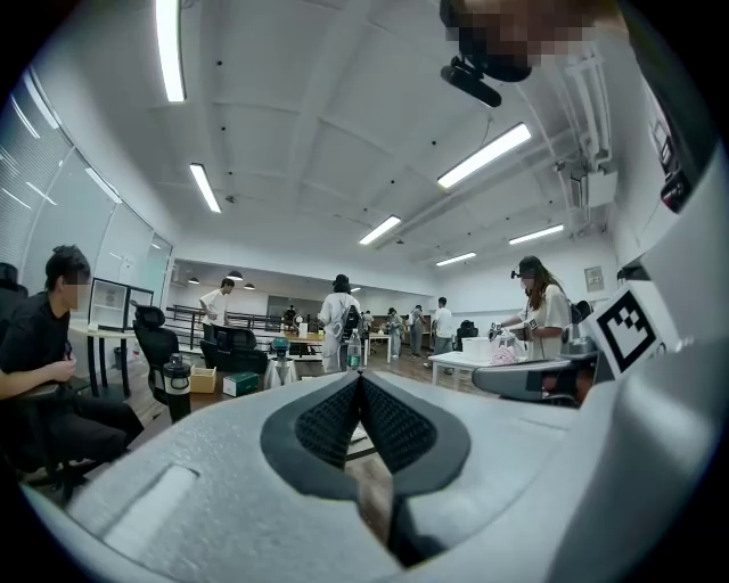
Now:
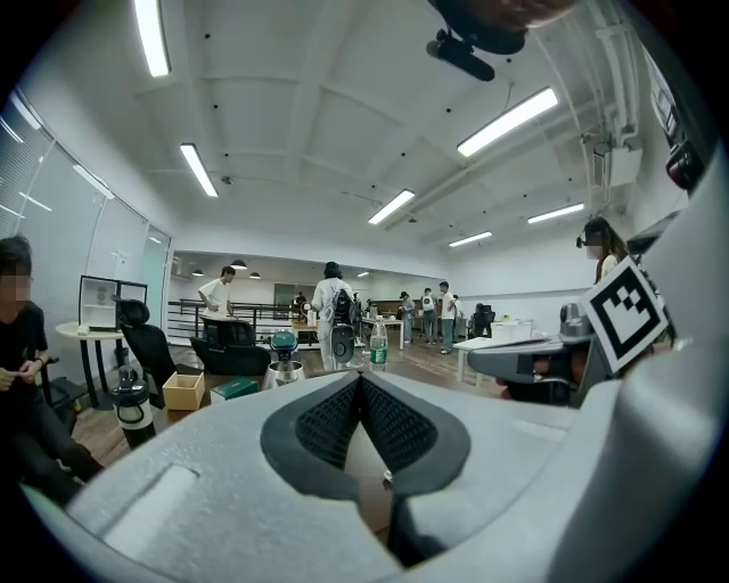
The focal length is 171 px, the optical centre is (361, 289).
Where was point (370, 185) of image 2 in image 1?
[362, 208]
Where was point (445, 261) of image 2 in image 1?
[433, 279]
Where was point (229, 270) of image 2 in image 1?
[229, 282]
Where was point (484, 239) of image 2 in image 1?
[469, 259]
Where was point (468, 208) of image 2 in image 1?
[454, 230]
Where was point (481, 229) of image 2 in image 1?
[466, 250]
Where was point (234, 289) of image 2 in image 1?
[229, 299]
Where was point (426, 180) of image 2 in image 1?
[413, 206]
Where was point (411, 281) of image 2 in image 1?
[401, 298]
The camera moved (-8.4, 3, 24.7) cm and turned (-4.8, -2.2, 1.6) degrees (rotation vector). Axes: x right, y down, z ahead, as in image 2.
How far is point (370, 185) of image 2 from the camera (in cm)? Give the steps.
In image 1: (362, 208)
Lens distortion: too large to triangulate
Depth ≈ 332.5 cm
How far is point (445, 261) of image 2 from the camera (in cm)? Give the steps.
In image 1: (433, 279)
Lens distortion: small
Without the rotation = (433, 279) rotated by (4.8, 2.2, -1.6) degrees = (441, 262)
Shift in x = 441 − 445 = -4 px, too small to triangulate
Depth ≈ 588.6 cm
